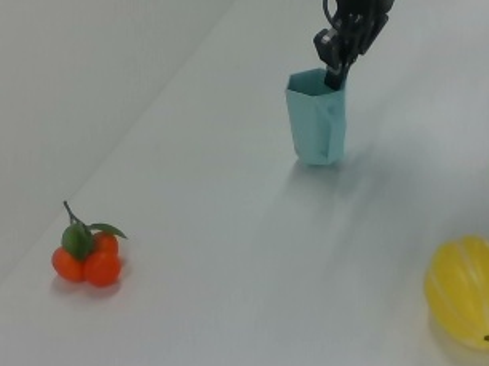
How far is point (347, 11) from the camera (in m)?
1.15
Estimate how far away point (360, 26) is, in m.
1.17
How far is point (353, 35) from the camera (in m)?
1.18
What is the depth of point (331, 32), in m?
1.16
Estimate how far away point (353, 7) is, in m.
1.14
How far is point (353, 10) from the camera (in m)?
1.14
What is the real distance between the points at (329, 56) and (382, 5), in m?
0.09
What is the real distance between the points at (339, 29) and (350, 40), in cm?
3.2
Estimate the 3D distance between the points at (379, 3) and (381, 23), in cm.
9.3
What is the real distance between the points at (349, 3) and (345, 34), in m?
0.04
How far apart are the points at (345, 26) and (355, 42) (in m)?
0.04
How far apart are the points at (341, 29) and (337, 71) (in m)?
0.08
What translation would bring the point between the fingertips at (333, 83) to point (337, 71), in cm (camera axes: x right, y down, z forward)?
0.3, -1.2, -3.0
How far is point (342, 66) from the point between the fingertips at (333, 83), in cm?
4.6
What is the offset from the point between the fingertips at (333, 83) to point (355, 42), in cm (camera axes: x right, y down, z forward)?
2.0, -4.2, -6.9
